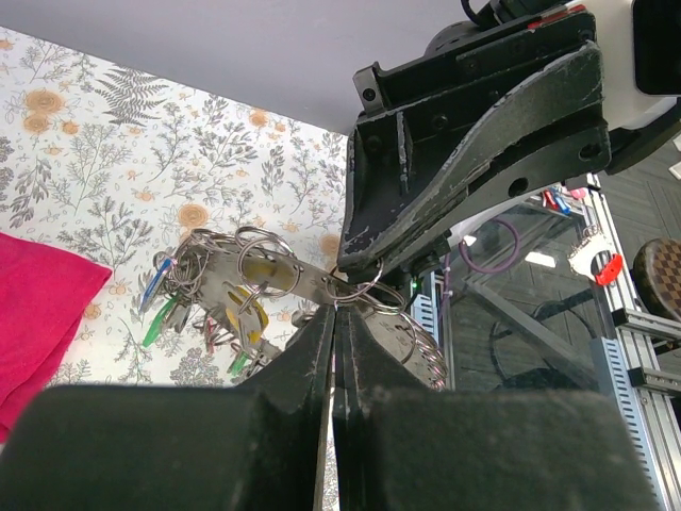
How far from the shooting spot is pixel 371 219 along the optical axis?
15.1cm

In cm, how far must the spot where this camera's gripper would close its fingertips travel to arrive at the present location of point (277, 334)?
39.9

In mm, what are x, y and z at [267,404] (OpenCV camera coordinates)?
(-7, 14, 40)

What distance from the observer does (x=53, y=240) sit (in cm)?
49.1

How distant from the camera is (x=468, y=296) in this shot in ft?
4.05

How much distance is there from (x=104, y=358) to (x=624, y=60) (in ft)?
1.67

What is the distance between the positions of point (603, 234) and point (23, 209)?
3.329ft

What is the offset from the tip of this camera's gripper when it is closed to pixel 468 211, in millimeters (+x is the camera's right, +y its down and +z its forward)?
(53, -38, 13)

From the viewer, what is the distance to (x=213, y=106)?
0.67 m

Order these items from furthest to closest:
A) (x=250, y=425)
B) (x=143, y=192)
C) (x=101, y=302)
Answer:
(x=143, y=192), (x=101, y=302), (x=250, y=425)

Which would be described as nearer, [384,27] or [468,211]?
[468,211]

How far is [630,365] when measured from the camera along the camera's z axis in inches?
28.40

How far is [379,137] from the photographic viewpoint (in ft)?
0.60

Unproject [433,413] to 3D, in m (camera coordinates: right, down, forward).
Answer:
(0.007, 0.012, 0.032)

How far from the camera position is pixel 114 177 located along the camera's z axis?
0.56 m

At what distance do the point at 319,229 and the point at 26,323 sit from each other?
37.7cm

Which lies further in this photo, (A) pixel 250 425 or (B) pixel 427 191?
(B) pixel 427 191

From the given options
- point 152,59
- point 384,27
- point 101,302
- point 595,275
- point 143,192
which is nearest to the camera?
point 101,302

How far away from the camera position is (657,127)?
1.385ft

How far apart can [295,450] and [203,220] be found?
55.9 cm

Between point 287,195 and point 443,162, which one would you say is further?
point 287,195

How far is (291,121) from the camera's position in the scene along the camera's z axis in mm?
717

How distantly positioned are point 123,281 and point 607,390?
0.77m

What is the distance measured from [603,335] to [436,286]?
365 mm

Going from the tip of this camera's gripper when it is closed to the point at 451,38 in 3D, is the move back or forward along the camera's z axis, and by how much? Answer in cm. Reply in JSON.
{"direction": "forward", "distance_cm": 7.9}

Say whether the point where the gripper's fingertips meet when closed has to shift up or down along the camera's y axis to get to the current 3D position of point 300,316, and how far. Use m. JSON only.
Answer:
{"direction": "down", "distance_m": 0.050}

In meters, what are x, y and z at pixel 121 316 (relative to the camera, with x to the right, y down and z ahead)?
(-0.258, 0.065, 0.478)
